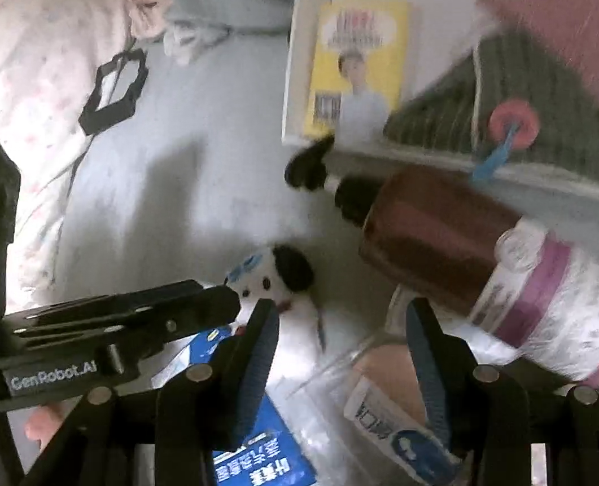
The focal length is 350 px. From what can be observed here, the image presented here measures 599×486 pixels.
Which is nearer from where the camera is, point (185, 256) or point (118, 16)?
point (185, 256)

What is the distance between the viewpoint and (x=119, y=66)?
475 mm

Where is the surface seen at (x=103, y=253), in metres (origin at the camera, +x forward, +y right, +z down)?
(0.350, -0.224, 0.016)

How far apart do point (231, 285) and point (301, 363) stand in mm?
63

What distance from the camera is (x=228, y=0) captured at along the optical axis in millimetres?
280

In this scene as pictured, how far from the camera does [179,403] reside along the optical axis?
7.0cm

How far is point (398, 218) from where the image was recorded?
5.64 inches

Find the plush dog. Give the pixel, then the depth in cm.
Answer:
(275,282), 19.2 cm

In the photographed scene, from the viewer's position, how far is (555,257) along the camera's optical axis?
106 mm

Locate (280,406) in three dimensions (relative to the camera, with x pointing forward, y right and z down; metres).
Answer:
(0.200, -0.014, 0.102)

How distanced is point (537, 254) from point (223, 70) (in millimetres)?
342

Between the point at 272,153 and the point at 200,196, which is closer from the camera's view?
the point at 272,153

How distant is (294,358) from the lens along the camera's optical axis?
0.201 metres

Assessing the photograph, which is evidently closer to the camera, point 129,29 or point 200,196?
point 200,196

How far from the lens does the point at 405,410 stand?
6.17 inches

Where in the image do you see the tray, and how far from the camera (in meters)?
[304, 18], 0.201 meters

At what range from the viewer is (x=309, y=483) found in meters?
0.173

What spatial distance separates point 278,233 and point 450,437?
0.186 m

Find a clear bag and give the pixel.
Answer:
[389, 412]

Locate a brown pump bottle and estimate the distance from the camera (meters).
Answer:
(433, 238), 0.135 meters

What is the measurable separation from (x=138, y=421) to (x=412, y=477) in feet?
0.466
